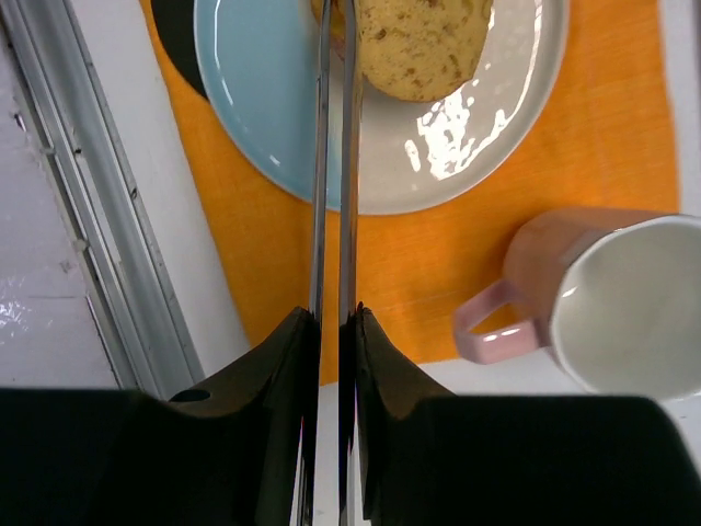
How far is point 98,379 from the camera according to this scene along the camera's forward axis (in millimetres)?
309

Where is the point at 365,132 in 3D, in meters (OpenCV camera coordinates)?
(0.009, -0.082, 0.256)

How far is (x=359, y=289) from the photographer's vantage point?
279mm

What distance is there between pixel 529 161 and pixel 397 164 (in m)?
0.08

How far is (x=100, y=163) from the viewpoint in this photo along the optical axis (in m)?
0.28

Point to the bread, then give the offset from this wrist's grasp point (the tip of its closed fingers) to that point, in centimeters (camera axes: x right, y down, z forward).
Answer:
(422, 37), offset (3.9, -12.3, 4.6)

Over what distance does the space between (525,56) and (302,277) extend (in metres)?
0.19

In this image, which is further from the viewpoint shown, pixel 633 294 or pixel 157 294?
pixel 157 294

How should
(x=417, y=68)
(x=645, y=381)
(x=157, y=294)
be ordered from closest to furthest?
(x=645, y=381)
(x=417, y=68)
(x=157, y=294)

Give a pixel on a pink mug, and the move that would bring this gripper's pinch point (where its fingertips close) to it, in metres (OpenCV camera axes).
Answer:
(613, 297), offset (0.143, -0.002, 0.071)

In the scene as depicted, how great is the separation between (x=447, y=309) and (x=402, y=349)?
4.0 cm

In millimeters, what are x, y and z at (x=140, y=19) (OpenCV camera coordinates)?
(-127, -151, 256)

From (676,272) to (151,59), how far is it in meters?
0.30

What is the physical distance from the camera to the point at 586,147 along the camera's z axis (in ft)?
0.84

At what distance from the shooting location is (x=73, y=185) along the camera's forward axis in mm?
282

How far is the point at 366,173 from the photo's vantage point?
26.1 centimetres

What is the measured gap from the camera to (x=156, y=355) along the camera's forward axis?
1.007 ft

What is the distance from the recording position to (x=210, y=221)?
27.7cm

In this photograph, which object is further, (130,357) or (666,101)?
(130,357)

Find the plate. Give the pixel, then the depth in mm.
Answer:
[264, 110], 256 mm
